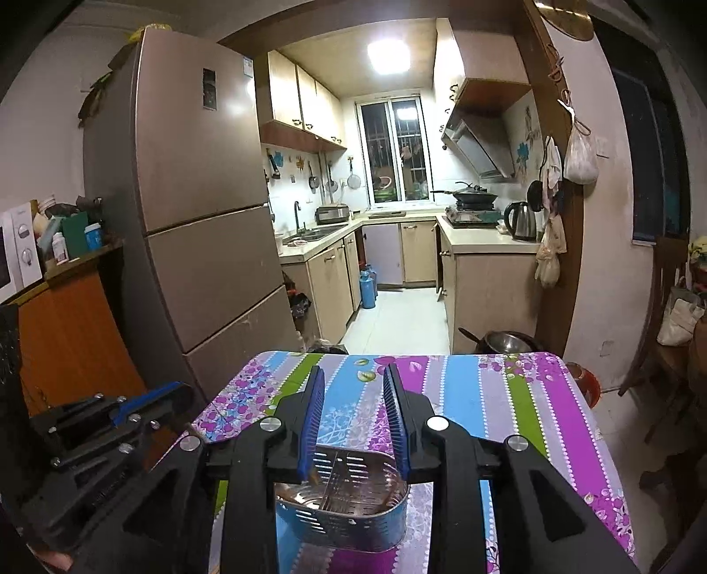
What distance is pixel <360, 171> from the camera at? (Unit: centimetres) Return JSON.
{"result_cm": 296}
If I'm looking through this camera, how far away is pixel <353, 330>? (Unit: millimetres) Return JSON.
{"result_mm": 2272}
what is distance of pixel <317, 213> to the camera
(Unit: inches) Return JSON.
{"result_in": 112}
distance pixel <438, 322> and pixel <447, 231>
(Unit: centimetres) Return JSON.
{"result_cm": 83}
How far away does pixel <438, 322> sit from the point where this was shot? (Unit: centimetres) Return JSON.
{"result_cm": 217}
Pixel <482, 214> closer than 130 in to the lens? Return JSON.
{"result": true}
